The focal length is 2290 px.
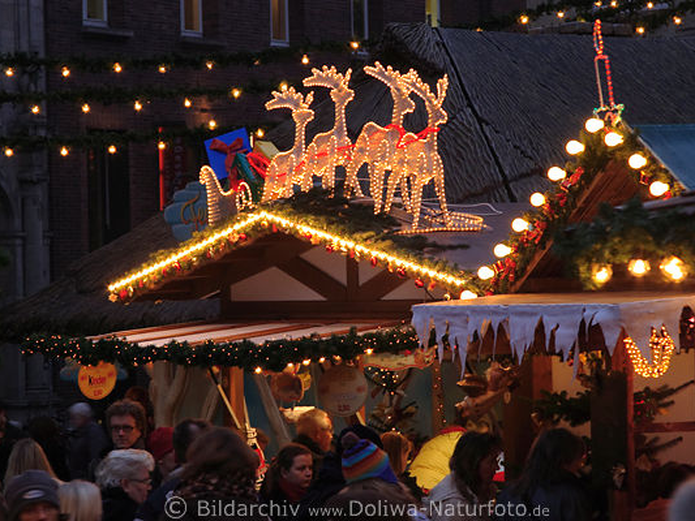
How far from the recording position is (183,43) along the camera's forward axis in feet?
133

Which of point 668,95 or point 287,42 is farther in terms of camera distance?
point 287,42

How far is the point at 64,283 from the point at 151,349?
579 inches

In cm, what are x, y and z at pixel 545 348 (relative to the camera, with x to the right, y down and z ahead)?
(136, 60, 1573)

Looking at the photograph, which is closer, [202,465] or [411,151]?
[202,465]

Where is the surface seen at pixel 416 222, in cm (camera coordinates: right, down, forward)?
(63, -35, 2092)

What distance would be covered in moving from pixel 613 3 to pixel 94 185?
32.5 feet

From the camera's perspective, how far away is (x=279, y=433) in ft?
71.9

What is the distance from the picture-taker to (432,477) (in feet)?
59.4

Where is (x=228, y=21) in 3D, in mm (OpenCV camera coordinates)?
(-2146, -4327, 41375)

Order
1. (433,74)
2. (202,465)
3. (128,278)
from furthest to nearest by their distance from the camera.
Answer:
1. (433,74)
2. (128,278)
3. (202,465)

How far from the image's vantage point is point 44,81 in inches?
1460

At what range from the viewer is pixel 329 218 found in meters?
20.3

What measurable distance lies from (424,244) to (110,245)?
50.6 feet

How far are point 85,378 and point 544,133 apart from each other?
356 inches

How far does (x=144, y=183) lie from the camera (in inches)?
1566

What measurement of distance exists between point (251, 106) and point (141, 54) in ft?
10.1

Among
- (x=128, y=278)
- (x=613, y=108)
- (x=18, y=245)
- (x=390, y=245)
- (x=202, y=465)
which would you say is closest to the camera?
(x=202, y=465)

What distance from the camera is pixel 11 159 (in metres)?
36.6

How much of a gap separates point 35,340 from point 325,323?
2.82 m

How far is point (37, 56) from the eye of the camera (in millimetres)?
34215

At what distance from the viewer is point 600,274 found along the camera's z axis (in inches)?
554

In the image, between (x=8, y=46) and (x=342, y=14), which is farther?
(x=342, y=14)
